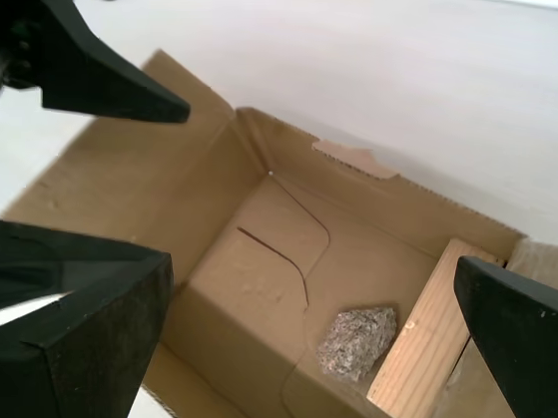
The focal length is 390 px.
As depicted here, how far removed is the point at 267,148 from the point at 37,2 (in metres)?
0.222

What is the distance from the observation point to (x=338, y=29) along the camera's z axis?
0.481 metres

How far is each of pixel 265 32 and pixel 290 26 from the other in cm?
3.6

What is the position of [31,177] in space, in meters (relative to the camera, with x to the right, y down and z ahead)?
(-0.331, -0.042, 0.515)

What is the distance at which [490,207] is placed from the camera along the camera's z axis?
1.120 ft

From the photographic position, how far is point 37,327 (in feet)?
0.211

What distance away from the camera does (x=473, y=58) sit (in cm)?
41.0

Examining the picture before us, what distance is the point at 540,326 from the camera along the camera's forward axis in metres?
0.076

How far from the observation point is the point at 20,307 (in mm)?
419

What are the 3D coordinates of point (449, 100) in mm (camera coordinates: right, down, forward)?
(178, -113, 396)

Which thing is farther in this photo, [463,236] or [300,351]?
[300,351]

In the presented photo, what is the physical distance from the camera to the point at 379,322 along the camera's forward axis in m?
0.297

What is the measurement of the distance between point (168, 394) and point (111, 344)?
0.679 feet

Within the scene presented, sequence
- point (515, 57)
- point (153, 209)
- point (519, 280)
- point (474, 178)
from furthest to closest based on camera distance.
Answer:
point (515, 57), point (474, 178), point (153, 209), point (519, 280)

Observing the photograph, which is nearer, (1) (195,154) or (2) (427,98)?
(1) (195,154)

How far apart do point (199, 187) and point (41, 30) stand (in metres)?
0.171

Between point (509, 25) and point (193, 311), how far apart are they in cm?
45.2

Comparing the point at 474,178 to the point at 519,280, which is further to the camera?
the point at 474,178

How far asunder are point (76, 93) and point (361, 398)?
0.285 m

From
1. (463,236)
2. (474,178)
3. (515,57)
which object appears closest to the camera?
(463,236)

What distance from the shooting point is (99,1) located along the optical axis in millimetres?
660

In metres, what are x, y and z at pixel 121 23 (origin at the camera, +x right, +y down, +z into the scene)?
(-0.253, -0.298, 0.613)

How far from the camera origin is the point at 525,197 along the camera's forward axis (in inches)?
13.25
